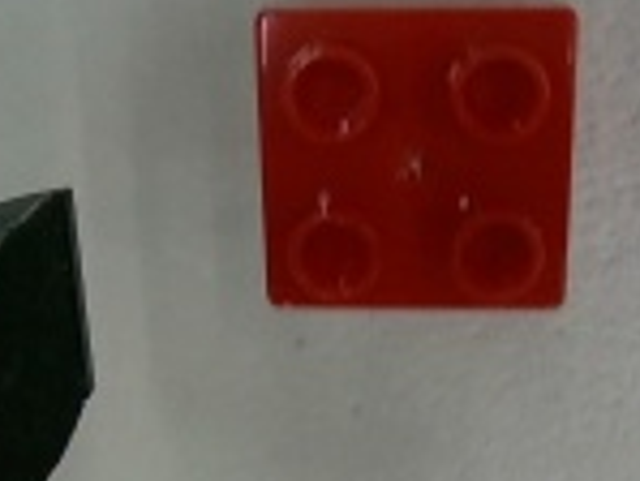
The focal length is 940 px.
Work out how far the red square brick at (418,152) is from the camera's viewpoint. 3.6 inches
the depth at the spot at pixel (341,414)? 6.0 inches
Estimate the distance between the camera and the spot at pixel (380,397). 5.9 inches
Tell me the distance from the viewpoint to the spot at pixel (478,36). 3.5 inches
